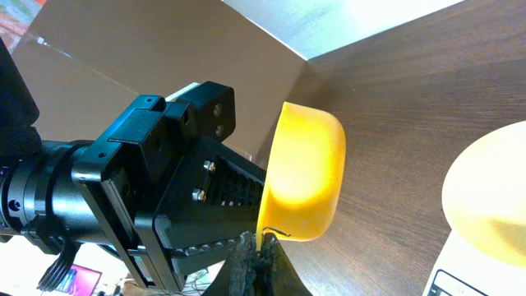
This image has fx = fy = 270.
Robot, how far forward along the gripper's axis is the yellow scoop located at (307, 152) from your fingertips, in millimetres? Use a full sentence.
Moving straight along its axis, the tool tip reaches the level of the yellow scoop located at (307, 152) after 19 mm.
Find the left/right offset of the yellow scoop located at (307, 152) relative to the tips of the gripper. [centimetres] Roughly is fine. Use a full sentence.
Measured sideways from the fingers, the position of the yellow scoop located at (307, 152) is 2 cm right.
